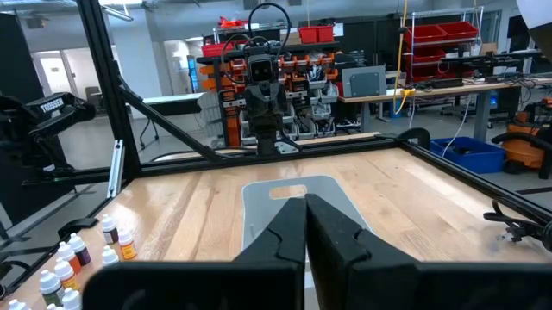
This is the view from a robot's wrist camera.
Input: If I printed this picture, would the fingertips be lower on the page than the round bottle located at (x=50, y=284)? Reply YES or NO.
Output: NO.
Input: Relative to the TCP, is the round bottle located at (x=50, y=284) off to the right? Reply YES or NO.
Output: NO.
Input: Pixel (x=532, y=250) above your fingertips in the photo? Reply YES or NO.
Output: NO.
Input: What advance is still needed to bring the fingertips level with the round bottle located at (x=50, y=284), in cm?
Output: Around 15 centimetres.
